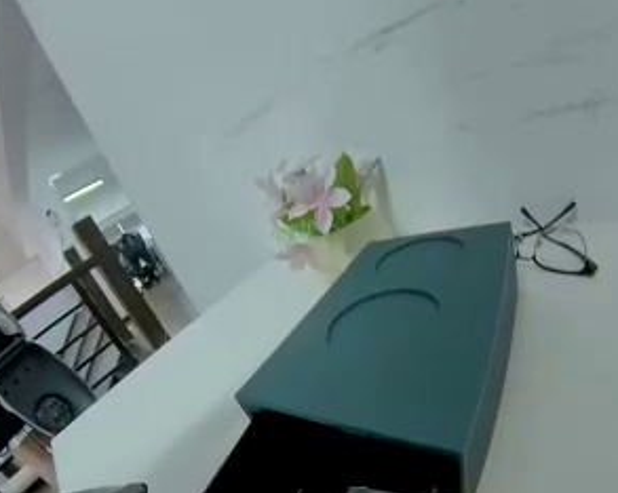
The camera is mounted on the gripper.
**Tell me the distance from the viewpoint to the spot at x=3, y=472.
a) 268.8 centimeters
b) 400.4 centimeters
c) 121.2 centimeters
d) 180.5 centimeters**
c

**Which has the lower depth value, the spot at x=494, y=336 or the spot at x=454, y=384?
a) the spot at x=454, y=384
b) the spot at x=494, y=336**
a

**Find which of the spot at x=380, y=411 and the spot at x=211, y=203 lies farther from the camera.
a) the spot at x=380, y=411
b) the spot at x=211, y=203**
b

